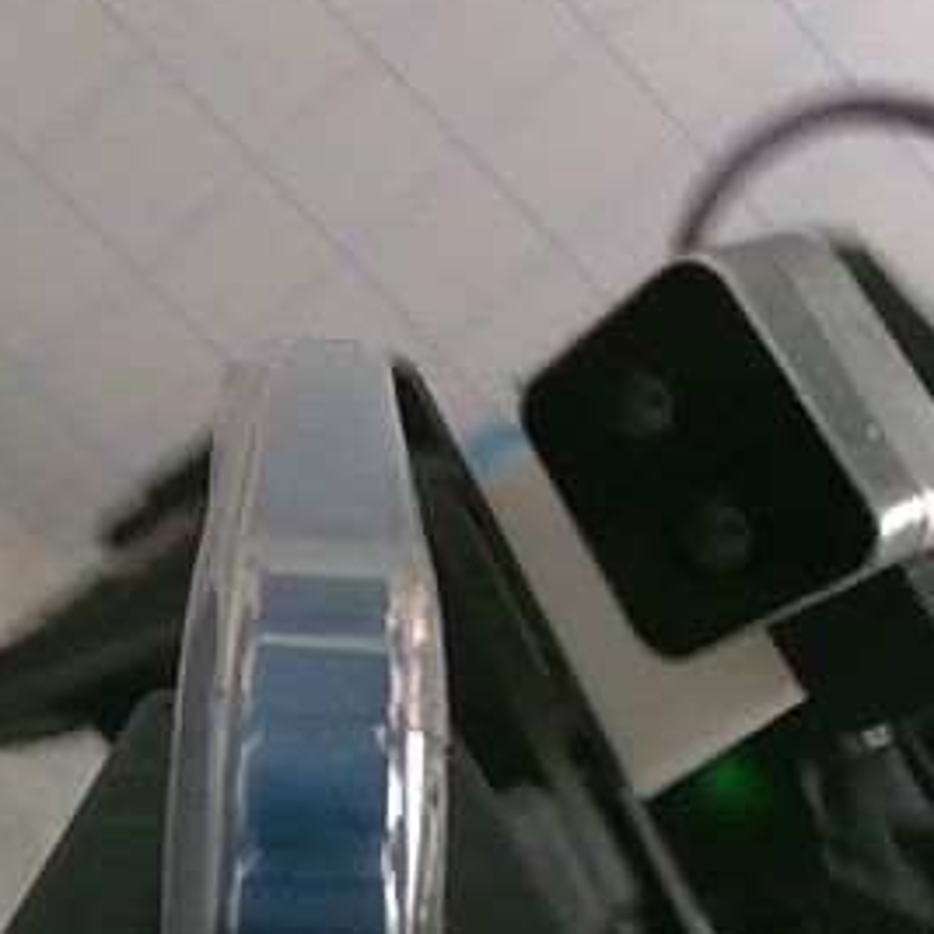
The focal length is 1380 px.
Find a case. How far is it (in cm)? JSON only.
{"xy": [306, 390], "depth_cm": 9.4}
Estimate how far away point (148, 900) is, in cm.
6.5
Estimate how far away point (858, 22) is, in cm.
63.6
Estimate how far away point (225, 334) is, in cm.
72.4
